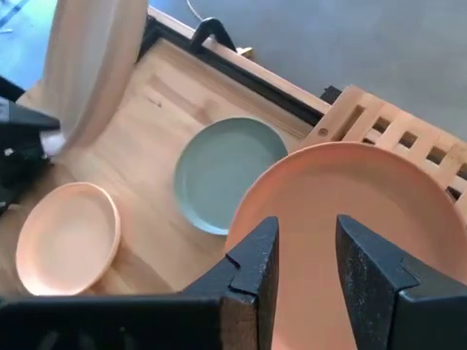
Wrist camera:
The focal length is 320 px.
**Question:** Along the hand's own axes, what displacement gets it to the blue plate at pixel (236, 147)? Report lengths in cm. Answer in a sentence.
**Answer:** Go 7.8cm to the left, 7.9cm down and 39.5cm forward.

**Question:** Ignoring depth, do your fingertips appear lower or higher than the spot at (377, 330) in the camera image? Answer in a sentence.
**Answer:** The fingertips are higher in the camera image.

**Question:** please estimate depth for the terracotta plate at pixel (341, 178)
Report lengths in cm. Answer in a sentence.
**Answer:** The depth is 27.9cm.

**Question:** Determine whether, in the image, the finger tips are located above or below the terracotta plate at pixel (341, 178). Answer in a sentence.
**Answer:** The finger tips appear below the terracotta plate at pixel (341, 178) in the image.

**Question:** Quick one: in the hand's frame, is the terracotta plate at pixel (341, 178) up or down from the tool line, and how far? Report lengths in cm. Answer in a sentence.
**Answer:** It's 4.4cm down in the gripper's frame.

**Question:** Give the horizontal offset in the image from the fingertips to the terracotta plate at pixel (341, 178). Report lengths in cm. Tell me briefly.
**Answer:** From here, 4.4cm to the right.

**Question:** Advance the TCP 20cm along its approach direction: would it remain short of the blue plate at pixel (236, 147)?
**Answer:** yes

